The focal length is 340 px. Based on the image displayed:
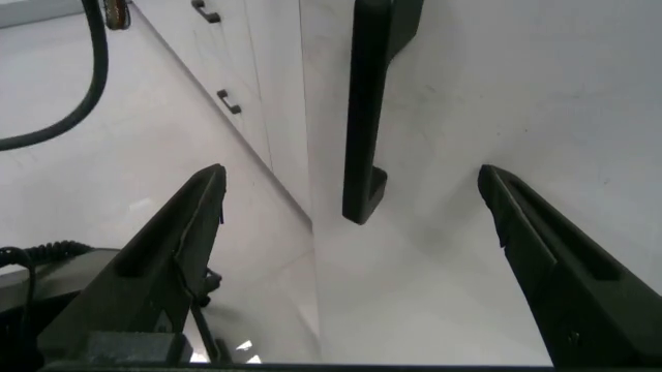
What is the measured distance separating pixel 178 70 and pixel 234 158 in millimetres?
568

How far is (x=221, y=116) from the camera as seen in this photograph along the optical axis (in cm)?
113.4

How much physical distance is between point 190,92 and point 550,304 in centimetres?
132.0

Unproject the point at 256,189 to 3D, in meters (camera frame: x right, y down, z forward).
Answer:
(-0.207, 0.013, 0.932)

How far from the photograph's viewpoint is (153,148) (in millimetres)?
1036

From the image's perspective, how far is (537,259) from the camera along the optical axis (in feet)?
0.30

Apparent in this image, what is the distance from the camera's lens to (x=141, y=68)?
133.0cm

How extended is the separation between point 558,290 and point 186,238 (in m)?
0.10

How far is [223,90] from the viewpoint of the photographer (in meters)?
0.85

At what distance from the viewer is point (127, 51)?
1.42 m

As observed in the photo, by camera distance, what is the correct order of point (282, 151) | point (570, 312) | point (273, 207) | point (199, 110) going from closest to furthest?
point (570, 312) → point (282, 151) → point (273, 207) → point (199, 110)

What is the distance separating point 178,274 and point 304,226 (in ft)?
2.55

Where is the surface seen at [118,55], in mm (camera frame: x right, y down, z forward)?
(-896, -548, 1405)

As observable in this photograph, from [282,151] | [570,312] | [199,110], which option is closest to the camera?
[570,312]

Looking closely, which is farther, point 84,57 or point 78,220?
point 84,57

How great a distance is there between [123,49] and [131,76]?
253 mm

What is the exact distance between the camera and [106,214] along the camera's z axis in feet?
2.89

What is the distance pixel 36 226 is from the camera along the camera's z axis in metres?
0.86

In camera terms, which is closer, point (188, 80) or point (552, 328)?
point (552, 328)

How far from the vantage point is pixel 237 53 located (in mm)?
654

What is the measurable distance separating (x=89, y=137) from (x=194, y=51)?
486 mm

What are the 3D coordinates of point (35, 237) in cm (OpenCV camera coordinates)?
(-74.8, 13.3, 84.1)

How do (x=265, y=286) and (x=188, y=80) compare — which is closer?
(x=265, y=286)
